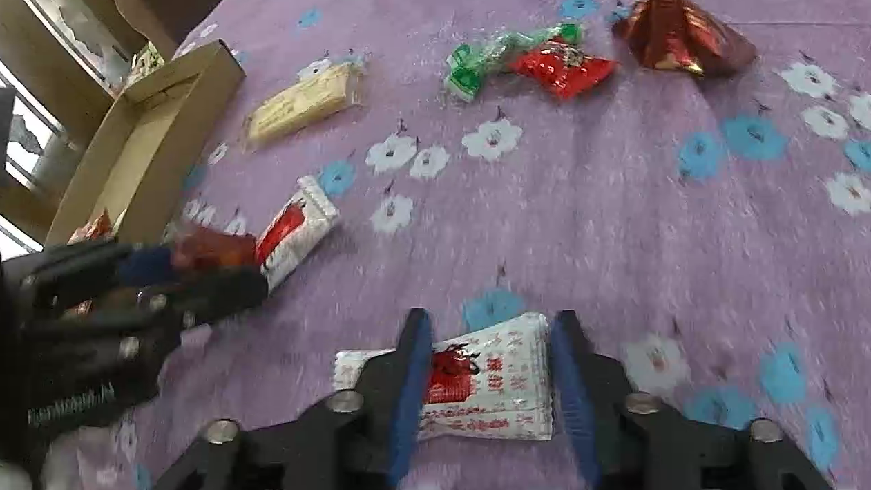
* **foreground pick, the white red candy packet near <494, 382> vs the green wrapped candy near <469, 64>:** white red candy packet
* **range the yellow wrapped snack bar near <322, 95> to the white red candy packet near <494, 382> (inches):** 7.3
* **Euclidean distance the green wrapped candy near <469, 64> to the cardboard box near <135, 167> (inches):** 13.3
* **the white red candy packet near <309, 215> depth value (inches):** 7.0
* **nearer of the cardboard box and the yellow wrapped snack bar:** yellow wrapped snack bar
